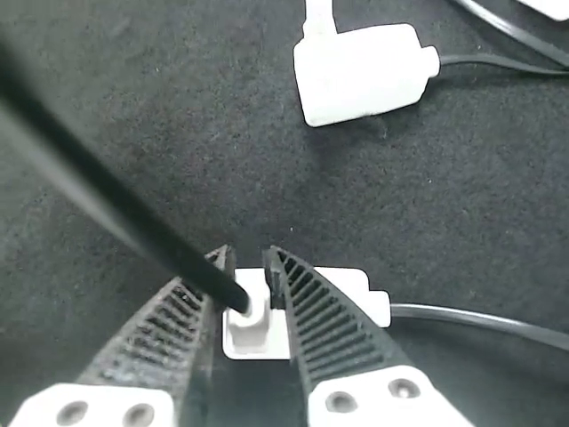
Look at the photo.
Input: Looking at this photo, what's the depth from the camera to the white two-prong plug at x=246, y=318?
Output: about 12 centimetres
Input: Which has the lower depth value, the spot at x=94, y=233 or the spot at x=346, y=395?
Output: the spot at x=346, y=395
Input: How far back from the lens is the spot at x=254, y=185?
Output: about 17 centimetres
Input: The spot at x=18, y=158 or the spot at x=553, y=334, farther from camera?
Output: the spot at x=18, y=158
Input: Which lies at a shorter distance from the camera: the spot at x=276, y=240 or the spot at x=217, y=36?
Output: the spot at x=276, y=240
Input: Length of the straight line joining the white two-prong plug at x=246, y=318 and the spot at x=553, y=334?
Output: about 11 centimetres
